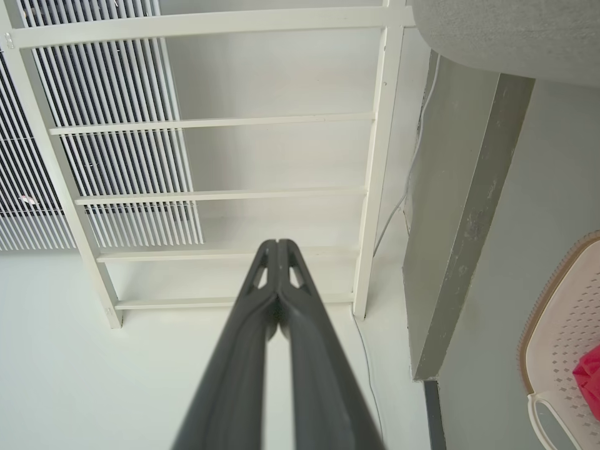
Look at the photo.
Along the camera's viewing axis, the point at (x=322, y=269) is 43 in out.
Looking through the camera, the basket located at (x=569, y=325) is about 18 in away.
Relative to the point at (x=576, y=317), the point at (x=54, y=387) is further back by 20 in.
A string stretched from the point at (x=334, y=92) to the basket located at (x=569, y=325) would measure 31 in.
Between the point at (x=584, y=346) and the point at (x=317, y=237), the more distant from the lens is the point at (x=317, y=237).
The point at (x=51, y=407) sits 36 in from the camera.
Measured from the camera, the point at (x=334, y=92) is 38 in away.
From the point at (x=51, y=407) to the point at (x=584, y=346) it is 55 in.
